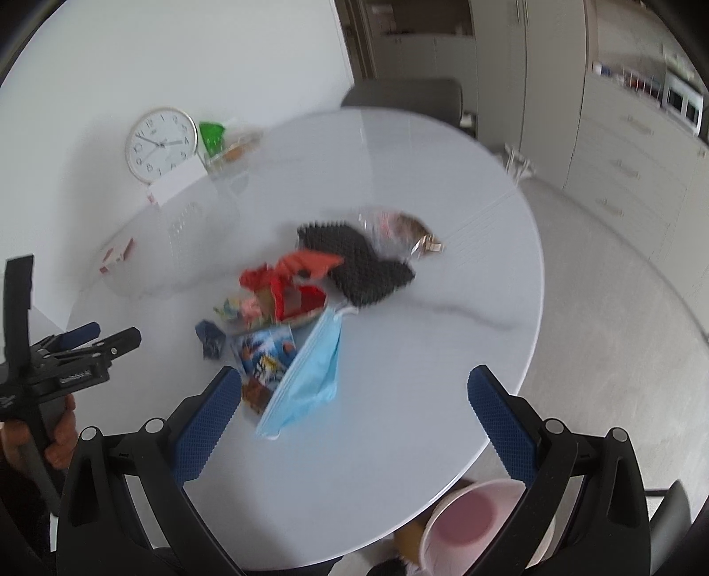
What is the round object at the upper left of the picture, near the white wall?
An analogue clock
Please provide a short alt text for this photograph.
A gripper is positioned over a white table holding a cluster of assorted small items in a room with pale cabinets.
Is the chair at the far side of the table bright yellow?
No, the chair at the far side of the table is grey.
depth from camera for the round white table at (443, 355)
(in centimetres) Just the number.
27.9
